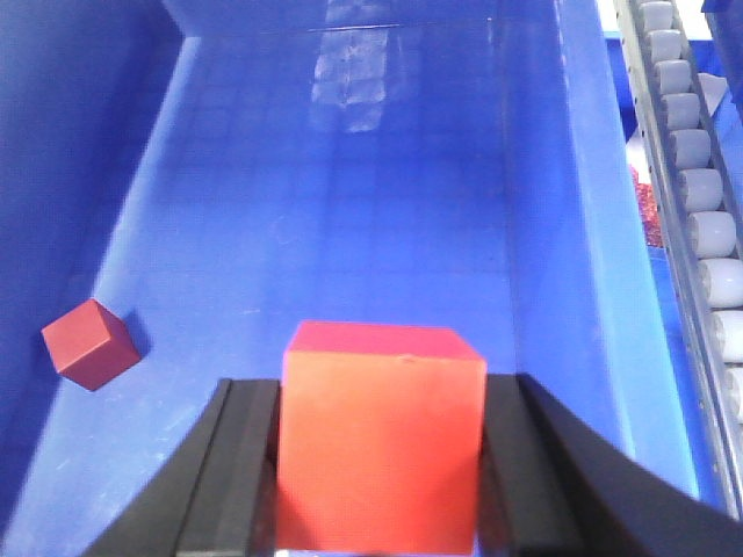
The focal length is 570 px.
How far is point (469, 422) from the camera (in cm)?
9.5
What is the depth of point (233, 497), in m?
0.079
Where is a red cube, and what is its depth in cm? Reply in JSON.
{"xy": [88, 341], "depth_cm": 35.0}
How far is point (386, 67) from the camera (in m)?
0.489
